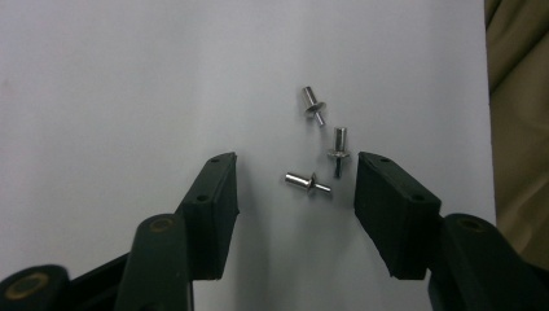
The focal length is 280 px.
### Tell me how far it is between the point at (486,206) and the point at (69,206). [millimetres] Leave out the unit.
165

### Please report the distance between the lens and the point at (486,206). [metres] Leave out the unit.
0.111

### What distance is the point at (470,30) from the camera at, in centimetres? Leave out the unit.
11.8

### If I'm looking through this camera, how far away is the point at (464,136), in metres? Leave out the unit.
0.114

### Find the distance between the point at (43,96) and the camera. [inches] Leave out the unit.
4.5

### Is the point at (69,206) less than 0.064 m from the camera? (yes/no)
no

